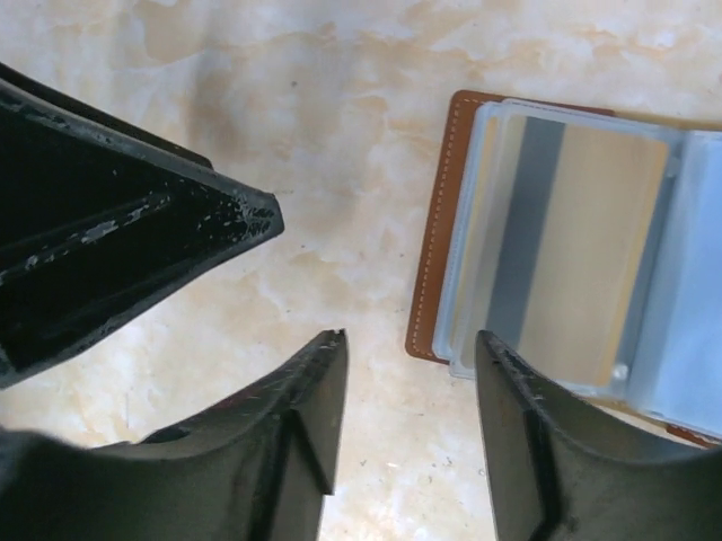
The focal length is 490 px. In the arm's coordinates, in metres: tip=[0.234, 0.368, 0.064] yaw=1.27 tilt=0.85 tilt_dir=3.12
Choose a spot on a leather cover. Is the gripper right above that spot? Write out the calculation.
Leather cover: pixel (468, 100)
Where the gripper would land: (439, 322)
Offset right in the picture ≈ 0.009 m
Offset up in the picture ≈ 0.082 m
Picture right, in the arm's axes = (cos(yaw), sin(yaw)) = (cos(1.27), sin(1.27)) = (0.296, 0.955)
Picture up, in the arm's axes = (-sin(yaw), cos(yaw)) = (-0.955, 0.296)
Move = offset right × picture right + offset up × picture up = 0.009 × (0.296, 0.955) + 0.082 × (-0.955, 0.296) = (-0.076, 0.033) m
Goal = tip + move = (0.234, 0.368) + (-0.076, 0.033) = (0.158, 0.401) m
Length of the move = √((-0.076)² + 0.033²) = 0.083 m
Lined up (within 0.02 m)? 0.083 ≥ 0.02, so no
